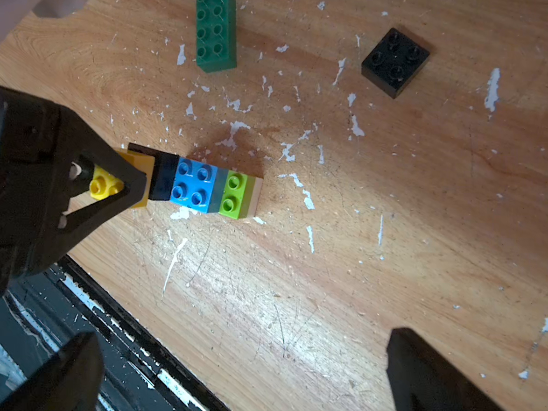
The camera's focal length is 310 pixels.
Question: Would moving the gripper to the right take it away from the square black brick at pixel (397, 56)? Return a boolean.
Answer: False

Question: The dark green brick at pixel (217, 14) is the target. Which way does the square black brick at pixel (397, 56) have to move in the image to reach it, right or left?
Answer: Left

